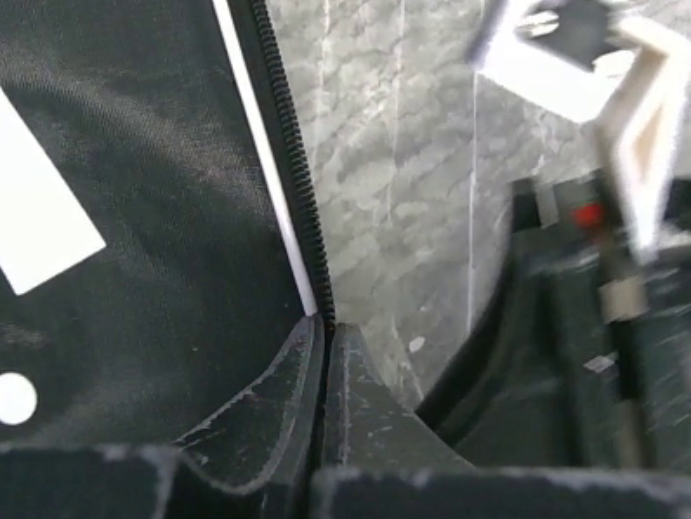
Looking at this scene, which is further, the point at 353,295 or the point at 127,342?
the point at 353,295

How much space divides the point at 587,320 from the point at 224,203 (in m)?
0.124

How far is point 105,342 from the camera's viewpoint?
0.225 metres

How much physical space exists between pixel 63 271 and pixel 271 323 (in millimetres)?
69

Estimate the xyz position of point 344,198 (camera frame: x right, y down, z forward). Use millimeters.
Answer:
(0, -25, 278)

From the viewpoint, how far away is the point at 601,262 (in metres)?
0.154

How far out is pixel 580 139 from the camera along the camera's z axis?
0.328m

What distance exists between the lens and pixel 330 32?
0.277 metres

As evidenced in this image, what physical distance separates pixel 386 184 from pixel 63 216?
0.128 meters

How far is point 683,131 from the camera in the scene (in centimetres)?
35.6

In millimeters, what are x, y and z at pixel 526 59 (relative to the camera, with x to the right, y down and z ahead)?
(42, -46, 155)

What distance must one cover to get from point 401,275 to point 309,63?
3.73 inches

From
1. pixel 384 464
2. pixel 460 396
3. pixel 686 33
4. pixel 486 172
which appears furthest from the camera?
pixel 686 33

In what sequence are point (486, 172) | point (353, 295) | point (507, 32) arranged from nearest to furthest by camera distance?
point (507, 32) < point (353, 295) < point (486, 172)

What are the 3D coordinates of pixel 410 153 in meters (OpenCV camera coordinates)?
(0.028, -0.045, 0.291)

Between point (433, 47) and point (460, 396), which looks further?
point (433, 47)

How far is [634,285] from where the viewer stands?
150mm

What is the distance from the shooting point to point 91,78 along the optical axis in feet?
0.719

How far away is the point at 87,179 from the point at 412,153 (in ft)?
0.437

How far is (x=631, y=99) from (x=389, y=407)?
101 mm

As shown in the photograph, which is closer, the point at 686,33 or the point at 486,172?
the point at 486,172

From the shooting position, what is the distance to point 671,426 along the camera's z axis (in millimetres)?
158

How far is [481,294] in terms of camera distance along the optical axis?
304 millimetres
